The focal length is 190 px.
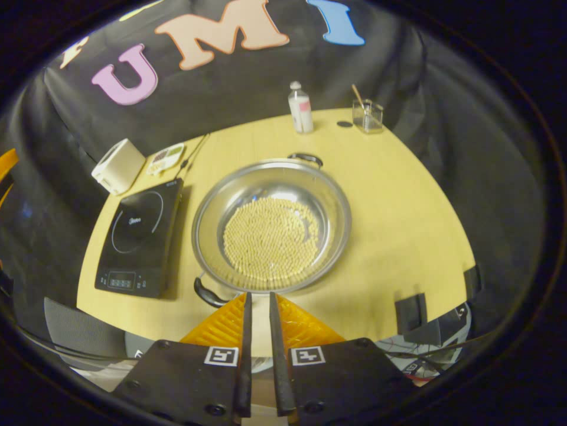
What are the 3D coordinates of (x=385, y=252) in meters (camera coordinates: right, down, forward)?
(0.194, 0.081, 0.316)

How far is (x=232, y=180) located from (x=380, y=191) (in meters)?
0.34

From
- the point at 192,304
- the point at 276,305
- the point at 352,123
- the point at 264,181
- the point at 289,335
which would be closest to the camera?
the point at 289,335

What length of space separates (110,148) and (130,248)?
2.241ft

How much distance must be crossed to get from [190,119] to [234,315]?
774mm

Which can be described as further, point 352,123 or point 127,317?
point 352,123

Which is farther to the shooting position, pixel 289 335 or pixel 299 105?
pixel 299 105

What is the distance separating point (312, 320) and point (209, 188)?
1.588 ft

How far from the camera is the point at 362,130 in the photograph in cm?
52.7

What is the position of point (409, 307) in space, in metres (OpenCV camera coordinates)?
(0.220, 0.174, 0.231)

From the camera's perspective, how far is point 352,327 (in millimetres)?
248

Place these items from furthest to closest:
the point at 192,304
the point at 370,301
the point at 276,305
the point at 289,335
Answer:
the point at 192,304 > the point at 370,301 > the point at 276,305 > the point at 289,335

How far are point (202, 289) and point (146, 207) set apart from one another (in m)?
0.33

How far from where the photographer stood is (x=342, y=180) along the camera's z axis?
17.03 inches

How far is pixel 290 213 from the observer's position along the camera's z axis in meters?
0.39

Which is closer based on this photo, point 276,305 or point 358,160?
point 276,305

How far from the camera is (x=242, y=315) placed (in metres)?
0.10

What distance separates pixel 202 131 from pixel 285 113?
1.134ft

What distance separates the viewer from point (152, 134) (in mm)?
608

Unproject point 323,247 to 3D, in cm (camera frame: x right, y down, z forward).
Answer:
(7.3, 6.8, 33.3)

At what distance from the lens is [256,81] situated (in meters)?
0.51

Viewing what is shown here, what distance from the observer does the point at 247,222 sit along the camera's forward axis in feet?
1.31

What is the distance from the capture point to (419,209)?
350mm
